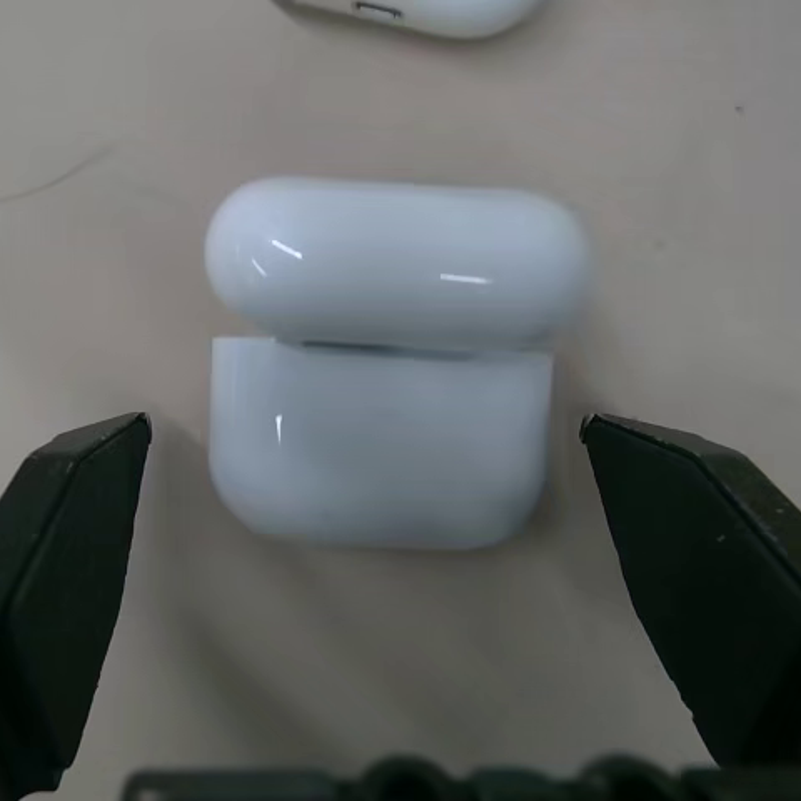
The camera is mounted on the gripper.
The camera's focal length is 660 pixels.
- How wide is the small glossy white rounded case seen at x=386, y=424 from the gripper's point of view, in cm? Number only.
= 4.6
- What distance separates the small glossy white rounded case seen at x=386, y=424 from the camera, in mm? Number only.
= 87
